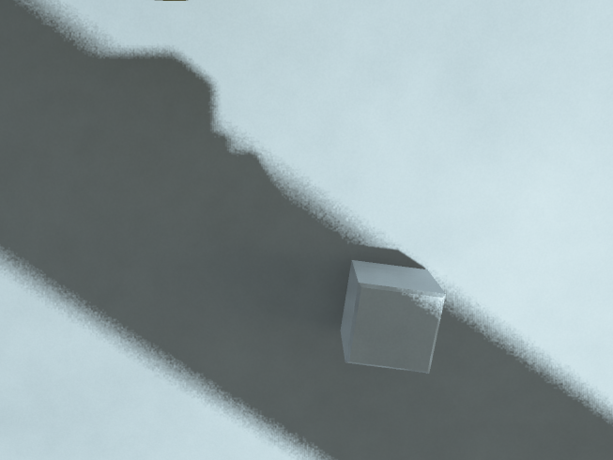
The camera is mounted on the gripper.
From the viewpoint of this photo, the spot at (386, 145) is 21 centimeters away.
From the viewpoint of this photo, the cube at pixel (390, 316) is 19 centimeters away.
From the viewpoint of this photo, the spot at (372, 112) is 21 centimeters away.
